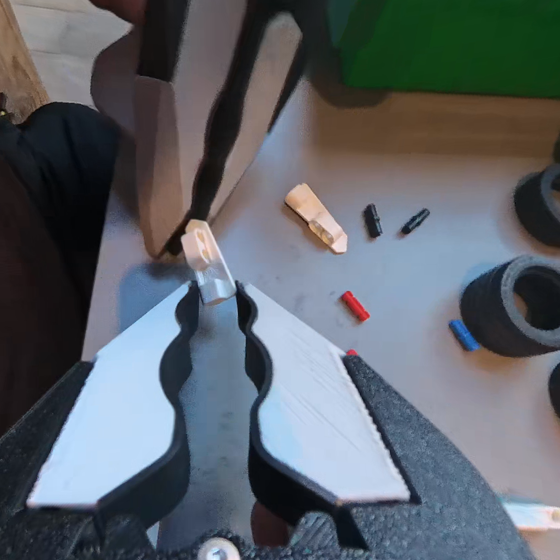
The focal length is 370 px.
Estimate depth: the spot at pixel 444,335. I need it in inches.
Answer:
approximately 7.3 inches
I'd like to know the distance between the spot at pixel 444,335 and the spot at pixel 14,435. I need it in inches.
Answer:
approximately 6.9 inches
hey which is further back, the spot at pixel 472,424 or the spot at pixel 471,43
Answer:
the spot at pixel 471,43
In the actual world, the spot at pixel 187,153 is how far from the spot at pixel 472,424? I need it in inches.
Answer:
approximately 6.4 inches
Between the spot at pixel 140,252 and the spot at pixel 532,352, how far is it? I need it in inches.
Answer:
approximately 7.0 inches
Taking 8 inches as the threshold, is the spot at pixel 187,153 beyond it from the camera?
Answer:
no
Depth comparison between the spot at pixel 14,435 and the spot at pixel 140,252: which is farther?
Answer:
the spot at pixel 140,252
What's the depth of the spot at pixel 532,352 in this frame? I need it in inches.
Answer:
approximately 7.0 inches
